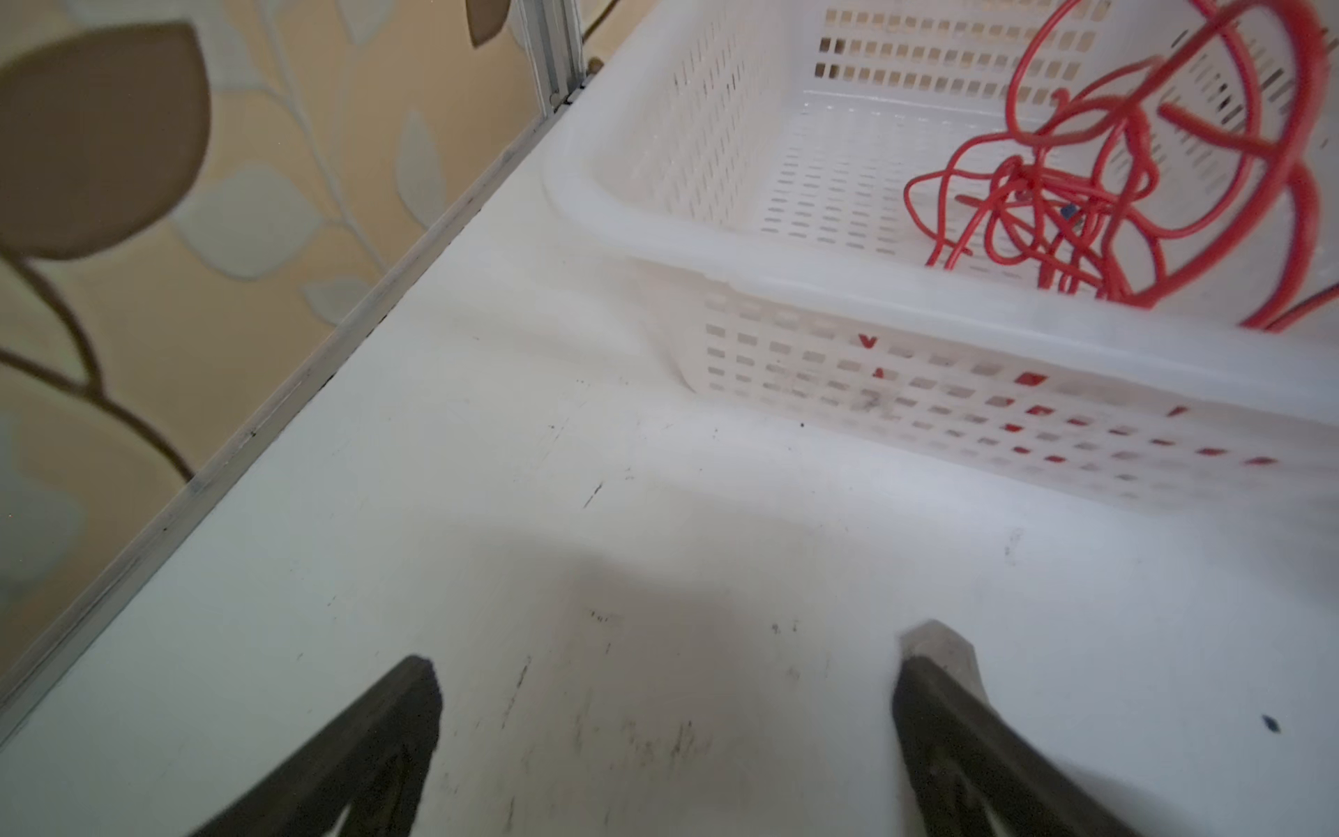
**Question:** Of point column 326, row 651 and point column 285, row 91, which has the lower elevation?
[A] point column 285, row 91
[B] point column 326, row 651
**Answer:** B

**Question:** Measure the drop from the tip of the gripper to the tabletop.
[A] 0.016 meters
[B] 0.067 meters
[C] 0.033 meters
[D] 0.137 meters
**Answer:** B

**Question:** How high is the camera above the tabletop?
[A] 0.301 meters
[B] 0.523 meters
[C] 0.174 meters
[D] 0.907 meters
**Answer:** C

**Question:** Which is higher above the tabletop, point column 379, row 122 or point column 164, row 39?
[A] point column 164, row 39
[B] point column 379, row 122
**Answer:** A

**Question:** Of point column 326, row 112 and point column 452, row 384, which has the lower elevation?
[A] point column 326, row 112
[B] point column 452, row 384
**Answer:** B

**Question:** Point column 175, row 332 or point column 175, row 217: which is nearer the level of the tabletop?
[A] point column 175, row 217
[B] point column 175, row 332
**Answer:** B

